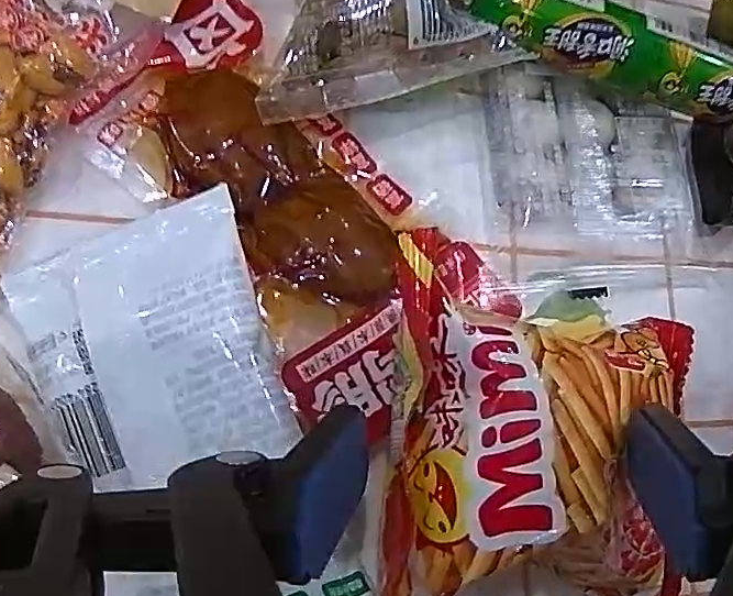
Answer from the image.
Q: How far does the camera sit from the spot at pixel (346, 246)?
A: 204 mm
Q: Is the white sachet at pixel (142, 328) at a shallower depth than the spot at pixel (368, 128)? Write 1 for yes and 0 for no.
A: 1
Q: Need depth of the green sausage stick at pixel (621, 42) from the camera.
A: 204 mm
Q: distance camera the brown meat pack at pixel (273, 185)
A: 206 mm
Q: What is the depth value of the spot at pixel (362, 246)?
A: 204 mm
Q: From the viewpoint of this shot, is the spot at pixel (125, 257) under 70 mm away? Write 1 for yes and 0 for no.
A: 0
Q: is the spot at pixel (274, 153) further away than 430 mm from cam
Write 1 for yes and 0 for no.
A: 0
